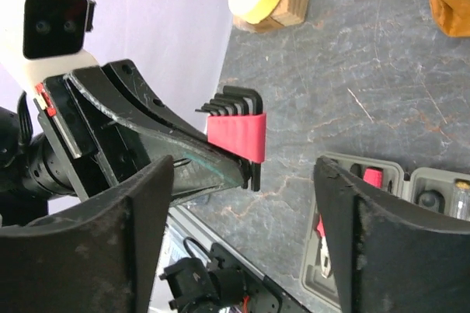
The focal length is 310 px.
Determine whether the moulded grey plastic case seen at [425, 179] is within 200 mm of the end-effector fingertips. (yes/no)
No.
